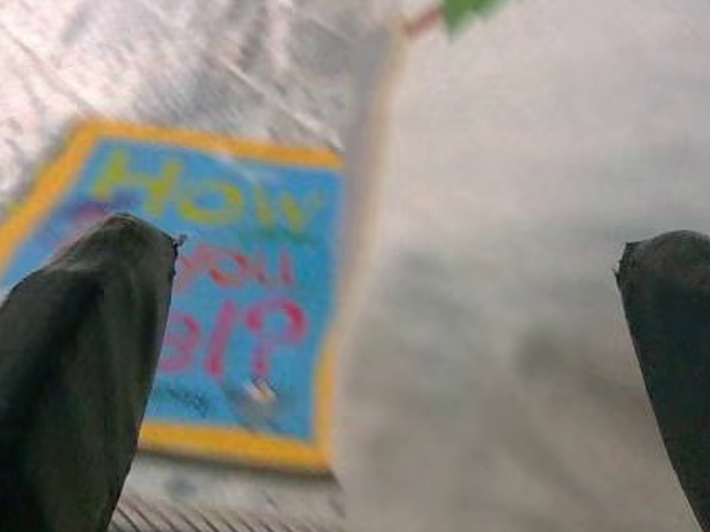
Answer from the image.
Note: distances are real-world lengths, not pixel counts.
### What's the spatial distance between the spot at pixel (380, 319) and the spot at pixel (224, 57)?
0.308 m

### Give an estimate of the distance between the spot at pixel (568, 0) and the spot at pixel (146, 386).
0.176 m

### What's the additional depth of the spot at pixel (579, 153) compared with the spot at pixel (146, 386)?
0.085 m

